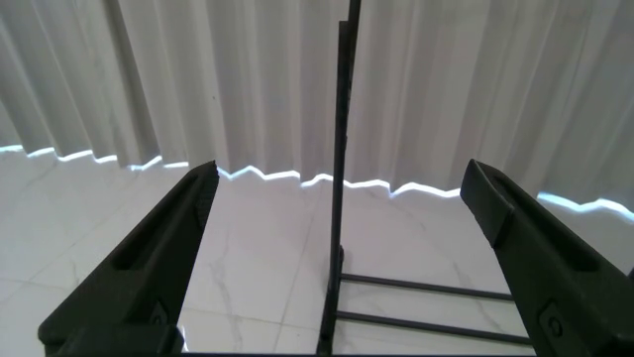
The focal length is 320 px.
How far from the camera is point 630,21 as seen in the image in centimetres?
101.1

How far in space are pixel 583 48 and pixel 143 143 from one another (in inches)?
71.48

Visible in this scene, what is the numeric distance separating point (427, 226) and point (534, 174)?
50.8cm

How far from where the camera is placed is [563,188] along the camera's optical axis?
4.373 ft

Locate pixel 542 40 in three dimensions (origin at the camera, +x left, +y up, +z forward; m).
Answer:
(-0.765, 0.473, 1.066)

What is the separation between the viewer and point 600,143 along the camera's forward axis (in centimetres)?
121.4

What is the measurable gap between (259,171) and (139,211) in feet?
1.719

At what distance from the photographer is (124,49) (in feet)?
4.355

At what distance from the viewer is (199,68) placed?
1.301 meters

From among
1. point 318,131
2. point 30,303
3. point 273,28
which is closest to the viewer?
point 30,303

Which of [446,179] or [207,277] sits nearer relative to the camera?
[207,277]

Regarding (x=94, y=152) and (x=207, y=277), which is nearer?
(x=207, y=277)

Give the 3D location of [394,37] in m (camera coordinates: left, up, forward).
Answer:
(-0.283, 0.510, 1.135)

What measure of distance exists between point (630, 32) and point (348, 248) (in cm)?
115.4

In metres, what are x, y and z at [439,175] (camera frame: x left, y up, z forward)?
(-0.537, 0.024, 1.386)

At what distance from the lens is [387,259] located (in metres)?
1.091

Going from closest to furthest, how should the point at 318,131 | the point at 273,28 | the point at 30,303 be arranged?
1. the point at 30,303
2. the point at 273,28
3. the point at 318,131

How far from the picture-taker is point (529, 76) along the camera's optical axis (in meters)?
1.124

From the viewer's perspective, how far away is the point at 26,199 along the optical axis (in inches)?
51.63

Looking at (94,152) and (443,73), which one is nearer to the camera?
(443,73)

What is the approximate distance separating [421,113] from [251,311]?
946mm

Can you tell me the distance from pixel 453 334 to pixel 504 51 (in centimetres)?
94.6

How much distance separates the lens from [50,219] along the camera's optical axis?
1209mm
